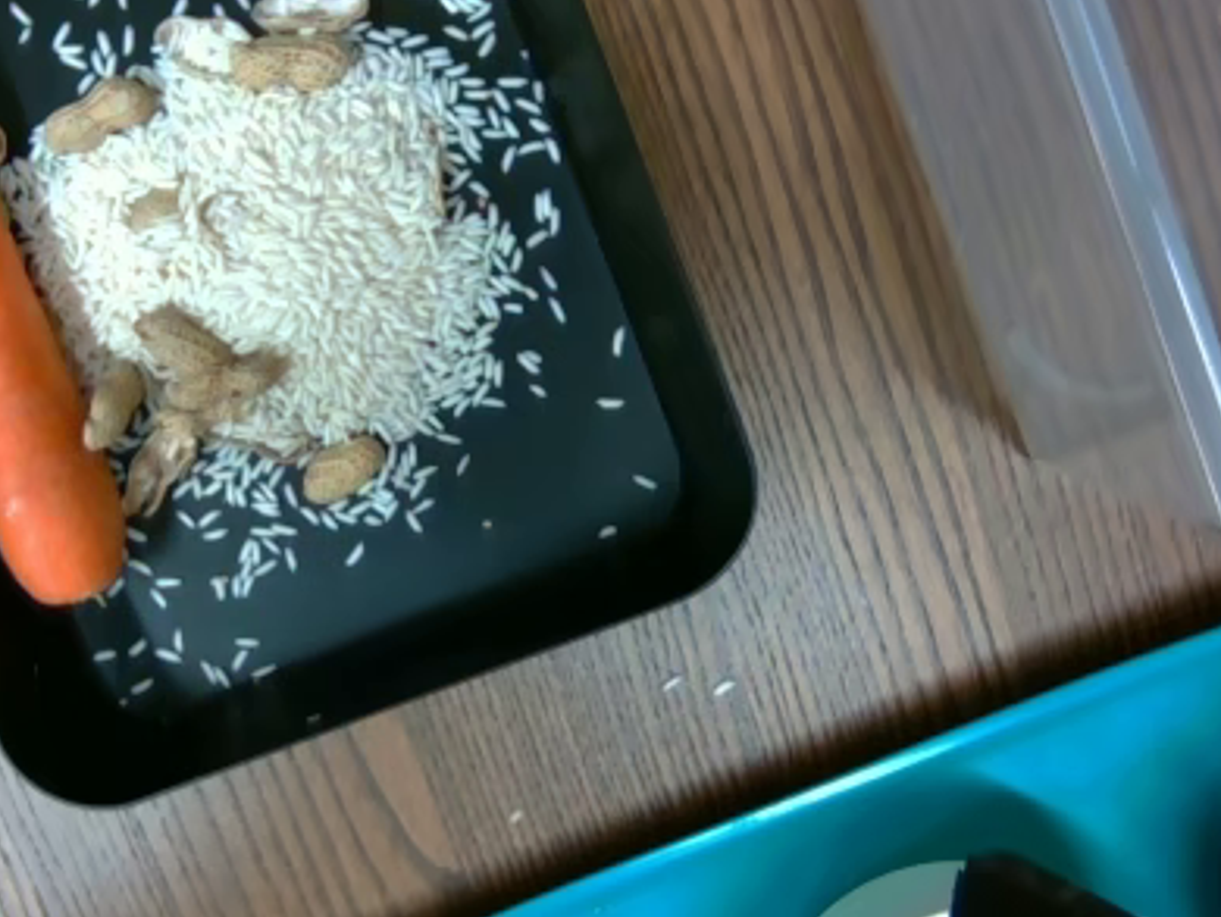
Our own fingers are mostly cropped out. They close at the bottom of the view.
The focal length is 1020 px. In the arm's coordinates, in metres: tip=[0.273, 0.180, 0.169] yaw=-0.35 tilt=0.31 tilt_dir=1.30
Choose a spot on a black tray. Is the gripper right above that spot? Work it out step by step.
Black tray: pixel (483, 589)
Going straight down, the gripper lands at: (483, 560)
Error right in the image ≈ 0.001 m
Error up in the image ≈ -0.007 m
Image right, in the arm's axes = (cos(yaw), sin(yaw)) = (cos(-0.35), sin(-0.35)) = (0.939, -0.343)
Image up, in the arm's axes = (-sin(yaw), cos(yaw)) = (0.343, 0.939)
Move = error right × image right + error up × image up = 0.001 × (0.939, -0.343) + (-0.007) × (0.343, 0.939) = (-0.001, -0.007) m
New position = tip + move = (0.273, 0.180) + (-0.001, -0.007) = (0.272, 0.173) m
Distance to move = √((-0.001)² + (-0.007)²) = 0.007 m
Lined up (within 0.02 m)? 0.007 < 0.02, so yes
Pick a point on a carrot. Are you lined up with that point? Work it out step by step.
Carrot: pixel (45, 480)
Going straight down, the gripper lands at: (483, 560)
Error right in the image ≈ -0.103 m
Error up in the image ≈ 0.022 m
Image right, in the arm's axes = (cos(yaw), sin(yaw)) = (cos(-0.35), sin(-0.35)) = (0.939, -0.343)
Image up, in the arm's axes = (-sin(yaw), cos(yaw)) = (0.343, 0.939)
Move = error right × image right + error up × image up = -0.103 × (0.939, -0.343) + 0.022 × (0.343, 0.939) = (-0.089, 0.056) m
New position = tip + move = (0.273, 0.180) + (-0.089, 0.056) = (0.184, 0.236) m
Distance to move = √((-0.089)² + 0.056²) = 0.105 m
Lined up (within 0.02 m)? 0.105 ≥ 0.02, so no
